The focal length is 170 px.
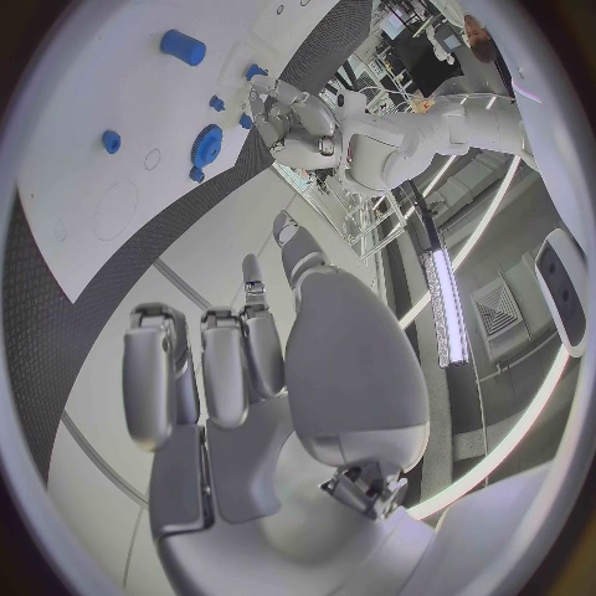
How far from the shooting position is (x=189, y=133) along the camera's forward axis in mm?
159

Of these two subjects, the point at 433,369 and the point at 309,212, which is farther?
the point at 433,369

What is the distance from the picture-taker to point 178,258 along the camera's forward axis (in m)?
0.859

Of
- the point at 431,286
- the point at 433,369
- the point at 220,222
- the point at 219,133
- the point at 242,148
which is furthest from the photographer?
the point at 433,369

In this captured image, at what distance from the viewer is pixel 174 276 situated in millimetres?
848

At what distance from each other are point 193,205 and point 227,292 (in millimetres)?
879

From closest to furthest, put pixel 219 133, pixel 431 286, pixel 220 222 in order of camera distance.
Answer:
pixel 219 133 → pixel 431 286 → pixel 220 222

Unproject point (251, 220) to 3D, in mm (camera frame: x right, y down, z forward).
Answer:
(-327, -494, 1246)

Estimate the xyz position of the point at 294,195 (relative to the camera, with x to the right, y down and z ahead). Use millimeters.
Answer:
(15, -739, 1399)

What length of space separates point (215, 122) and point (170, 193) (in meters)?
0.115

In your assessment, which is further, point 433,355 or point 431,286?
point 433,355

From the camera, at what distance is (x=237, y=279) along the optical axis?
3.989 feet

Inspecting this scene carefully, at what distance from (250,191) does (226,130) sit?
1.064m

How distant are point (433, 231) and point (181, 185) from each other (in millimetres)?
863

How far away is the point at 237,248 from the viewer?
119.8cm

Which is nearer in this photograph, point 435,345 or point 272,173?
point 272,173

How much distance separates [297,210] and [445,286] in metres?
1.173

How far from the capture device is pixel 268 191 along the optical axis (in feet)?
4.271

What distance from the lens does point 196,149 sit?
0.188m

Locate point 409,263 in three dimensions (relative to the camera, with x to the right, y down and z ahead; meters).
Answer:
(2.004, -0.486, 2.490)

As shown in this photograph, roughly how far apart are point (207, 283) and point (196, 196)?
801mm

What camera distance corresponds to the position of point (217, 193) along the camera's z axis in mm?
412

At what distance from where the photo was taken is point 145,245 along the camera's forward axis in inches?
8.81
